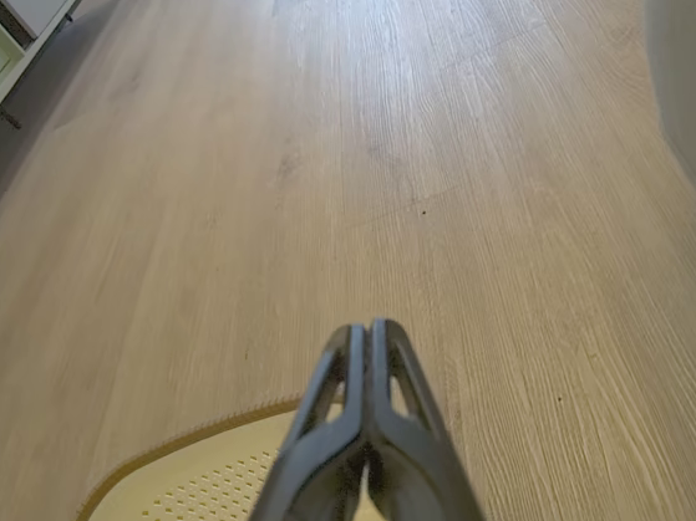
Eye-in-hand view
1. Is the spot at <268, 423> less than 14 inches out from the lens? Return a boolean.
false
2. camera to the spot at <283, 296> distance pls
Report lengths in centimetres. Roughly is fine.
84 centimetres
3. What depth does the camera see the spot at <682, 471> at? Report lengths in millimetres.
477 millimetres
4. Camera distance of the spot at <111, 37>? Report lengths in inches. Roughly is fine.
87 inches
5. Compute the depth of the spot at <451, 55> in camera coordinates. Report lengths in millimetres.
1048 millimetres
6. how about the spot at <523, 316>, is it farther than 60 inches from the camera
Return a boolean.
false
